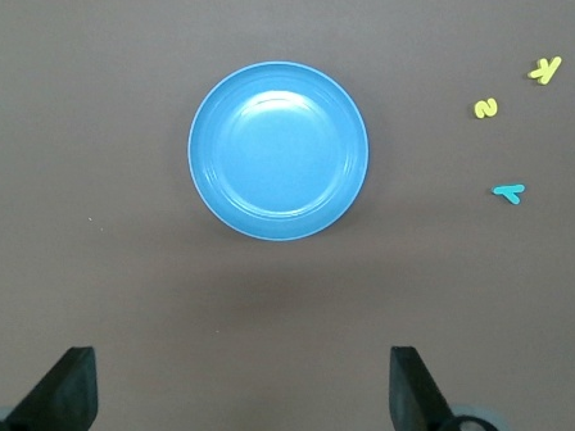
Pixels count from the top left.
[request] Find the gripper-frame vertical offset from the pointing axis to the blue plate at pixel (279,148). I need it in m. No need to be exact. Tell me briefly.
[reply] Jog 0.05 m up.
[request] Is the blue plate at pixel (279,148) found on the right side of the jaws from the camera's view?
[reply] Yes.
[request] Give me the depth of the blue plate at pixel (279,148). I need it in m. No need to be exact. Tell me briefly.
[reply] Roughly 0.56 m from the viewpoint.
